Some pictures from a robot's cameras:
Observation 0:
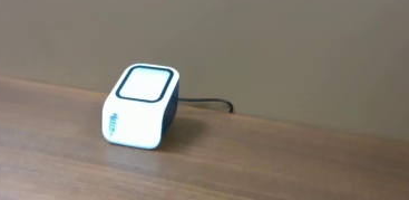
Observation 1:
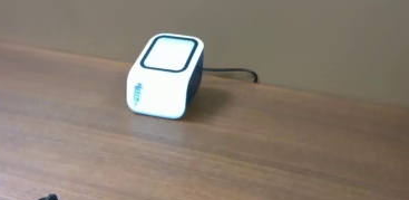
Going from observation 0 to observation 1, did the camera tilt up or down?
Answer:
down
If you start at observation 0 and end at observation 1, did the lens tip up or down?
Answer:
down
